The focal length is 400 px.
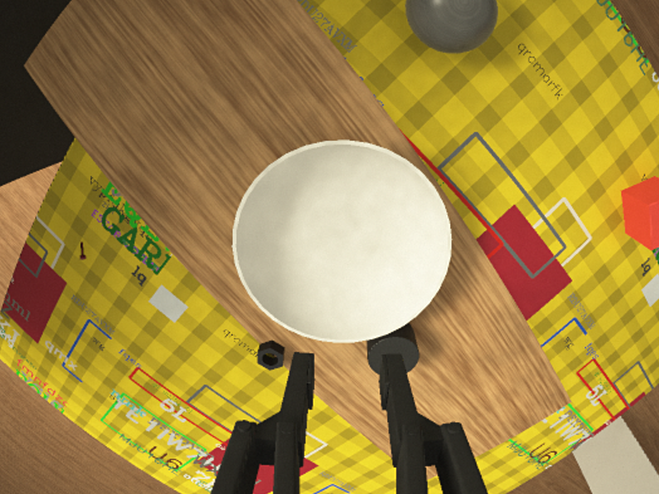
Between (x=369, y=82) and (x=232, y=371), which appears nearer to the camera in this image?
(x=369, y=82)

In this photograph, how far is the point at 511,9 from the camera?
267 mm

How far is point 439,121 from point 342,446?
1.276 feet

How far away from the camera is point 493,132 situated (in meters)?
0.309

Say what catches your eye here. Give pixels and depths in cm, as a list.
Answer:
- nut (268, 360): 39.9 cm
- bowl (341, 241): 34.7 cm
- block (653, 211): 27.8 cm
- ball (452, 9): 21.7 cm
- cylinder (394, 345): 35.2 cm

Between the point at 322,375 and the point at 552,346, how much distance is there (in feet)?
0.840

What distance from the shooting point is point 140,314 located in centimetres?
39.5

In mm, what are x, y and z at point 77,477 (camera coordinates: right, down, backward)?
(-1460, 1323, -1754)

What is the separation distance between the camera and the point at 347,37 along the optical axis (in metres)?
0.285

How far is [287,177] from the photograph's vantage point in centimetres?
31.0

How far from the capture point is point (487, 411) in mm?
429

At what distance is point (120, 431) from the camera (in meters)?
0.480

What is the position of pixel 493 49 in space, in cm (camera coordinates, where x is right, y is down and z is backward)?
(13.2, -16.0, -28.2)

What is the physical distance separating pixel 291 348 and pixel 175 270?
0.138 meters

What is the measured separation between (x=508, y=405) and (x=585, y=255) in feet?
0.660

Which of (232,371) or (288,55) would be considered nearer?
(288,55)

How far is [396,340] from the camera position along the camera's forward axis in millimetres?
350
